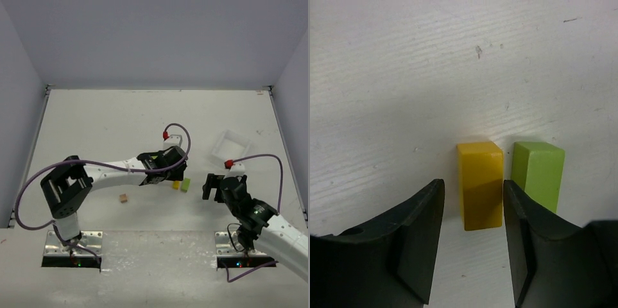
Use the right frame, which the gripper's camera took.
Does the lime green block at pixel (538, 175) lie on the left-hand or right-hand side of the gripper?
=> My answer: right.
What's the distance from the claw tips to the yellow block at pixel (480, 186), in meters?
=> Approximately 0.016 meters.
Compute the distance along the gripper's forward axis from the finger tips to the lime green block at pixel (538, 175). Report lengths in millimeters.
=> 12 millimeters along the approach axis.
